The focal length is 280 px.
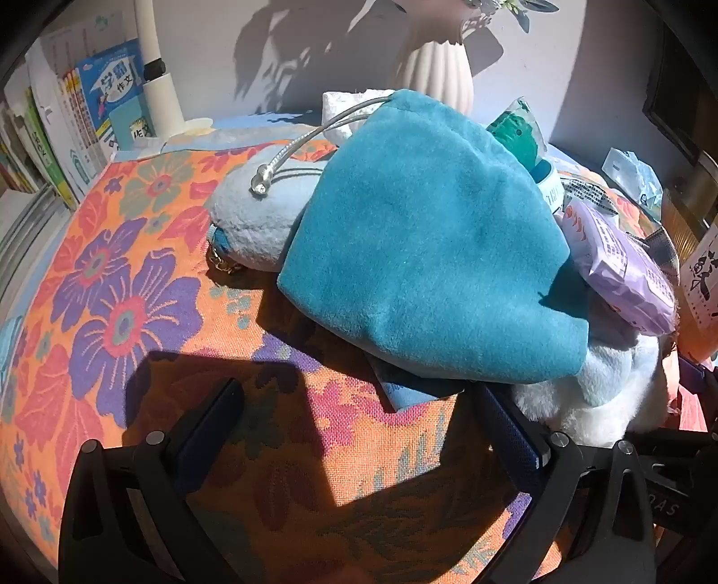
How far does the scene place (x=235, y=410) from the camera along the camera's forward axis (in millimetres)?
98

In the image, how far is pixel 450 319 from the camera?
7.3 cm

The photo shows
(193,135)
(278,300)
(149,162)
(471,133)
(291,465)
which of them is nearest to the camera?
(471,133)

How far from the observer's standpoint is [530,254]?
2.68 inches

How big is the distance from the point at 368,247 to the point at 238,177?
0.246ft

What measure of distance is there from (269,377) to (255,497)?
5.4 centimetres

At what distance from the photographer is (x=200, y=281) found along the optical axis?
142 millimetres

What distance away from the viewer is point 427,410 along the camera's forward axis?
10.6 cm

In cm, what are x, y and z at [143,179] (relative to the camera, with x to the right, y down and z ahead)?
(-22.5, -12.8, 20.8)

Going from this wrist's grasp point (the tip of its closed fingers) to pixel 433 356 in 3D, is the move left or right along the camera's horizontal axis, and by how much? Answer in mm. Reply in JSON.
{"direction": "right", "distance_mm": 22}

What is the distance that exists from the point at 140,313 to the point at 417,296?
156 mm

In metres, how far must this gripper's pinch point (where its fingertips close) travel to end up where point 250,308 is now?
0.062

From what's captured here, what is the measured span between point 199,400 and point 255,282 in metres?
0.068

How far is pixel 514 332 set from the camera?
0.222ft

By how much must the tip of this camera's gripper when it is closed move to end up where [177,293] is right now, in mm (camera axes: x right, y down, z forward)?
(-103, -39, 6)

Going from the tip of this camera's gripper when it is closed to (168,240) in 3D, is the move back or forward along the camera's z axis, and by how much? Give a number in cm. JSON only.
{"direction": "forward", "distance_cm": 3.2}

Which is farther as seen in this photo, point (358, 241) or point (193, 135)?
point (193, 135)

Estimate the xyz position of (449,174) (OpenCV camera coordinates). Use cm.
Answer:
(2.7, -3.6, 7.1)

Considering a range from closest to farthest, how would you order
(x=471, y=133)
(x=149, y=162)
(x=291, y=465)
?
(x=471, y=133)
(x=291, y=465)
(x=149, y=162)

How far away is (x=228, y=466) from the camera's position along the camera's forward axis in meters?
0.090

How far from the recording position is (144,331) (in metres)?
0.122

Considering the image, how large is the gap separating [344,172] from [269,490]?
0.117 m

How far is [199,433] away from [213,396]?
0.065ft

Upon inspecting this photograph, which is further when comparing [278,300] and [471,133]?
[278,300]

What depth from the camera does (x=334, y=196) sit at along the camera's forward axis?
0.078 meters

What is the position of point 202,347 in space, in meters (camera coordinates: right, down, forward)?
(-0.076, 0.023, 0.120)
